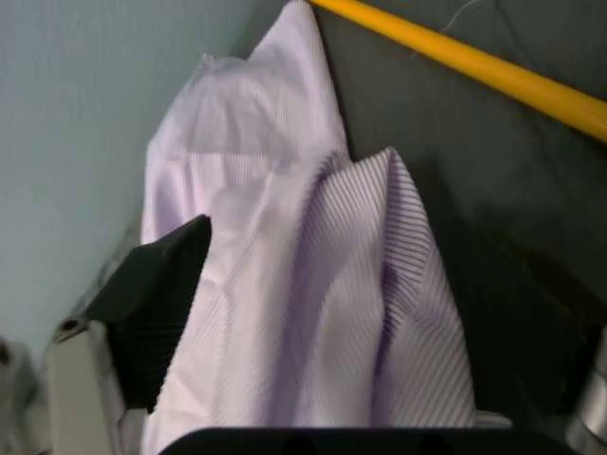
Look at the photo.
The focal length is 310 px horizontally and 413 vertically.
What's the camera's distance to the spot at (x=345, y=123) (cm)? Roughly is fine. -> 23 centimetres or so.
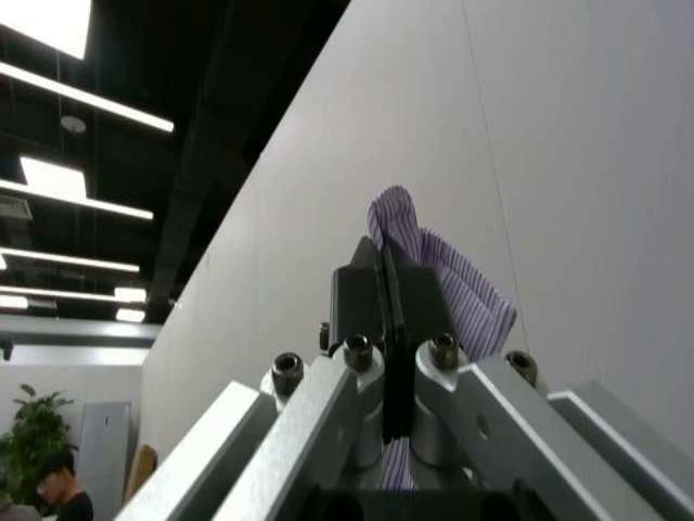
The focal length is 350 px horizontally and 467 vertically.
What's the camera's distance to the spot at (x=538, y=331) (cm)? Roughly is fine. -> 55 centimetres or so.
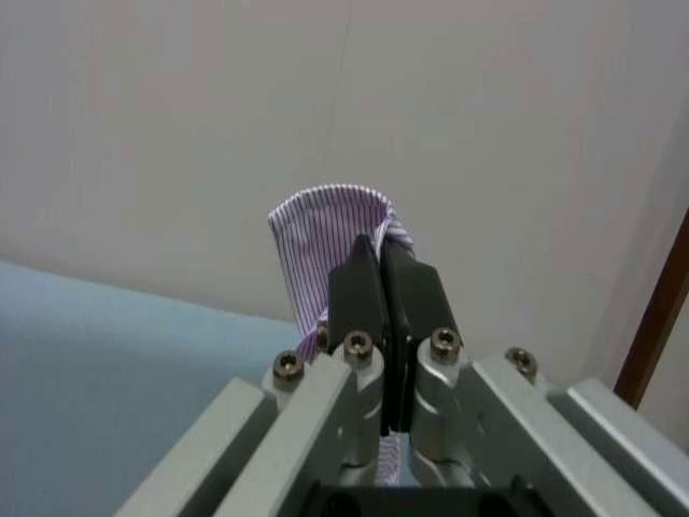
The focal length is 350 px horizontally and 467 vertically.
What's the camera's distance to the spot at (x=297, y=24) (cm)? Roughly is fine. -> 58 centimetres or so.
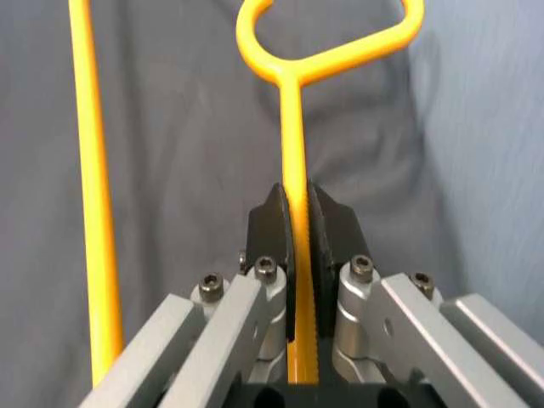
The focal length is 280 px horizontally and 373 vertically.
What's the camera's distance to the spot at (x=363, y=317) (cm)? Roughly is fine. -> 8 centimetres or so.
